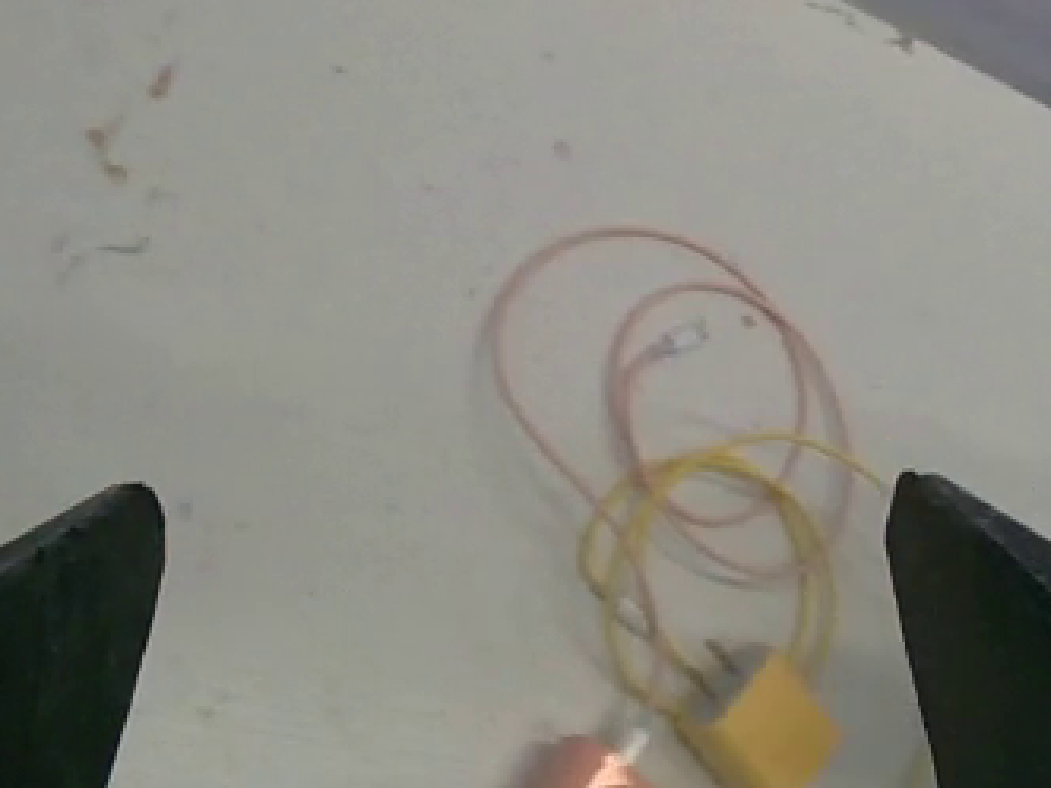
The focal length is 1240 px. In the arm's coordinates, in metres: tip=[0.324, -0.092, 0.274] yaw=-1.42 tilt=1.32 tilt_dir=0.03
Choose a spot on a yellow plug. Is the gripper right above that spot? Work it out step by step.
Yellow plug: pixel (761, 732)
Going straight down, the gripper lands at: (172, 737)
Gap right in the image ≈ 0.194 m
Gap up in the image ≈ 0.009 m
Image right, in the arm's axes = (cos(yaw), sin(yaw)) = (cos(-1.42), sin(-1.42)) = (0.150, -0.989)
Image up, in the arm's axes = (-sin(yaw), cos(yaw)) = (0.989, 0.150)
Move = gap right × image right + gap up × image up = 0.194 × (0.150, -0.989) + 0.009 × (0.989, 0.150) = (0.038, -0.191) m
New position = tip + move = (0.324, -0.092) + (0.038, -0.191) = (0.362, -0.283) m
Length of the move = √(0.038² + (-0.191)²) = 0.195 m
Lined up (within 0.02 m)? 0.195 ≥ 0.02, so no
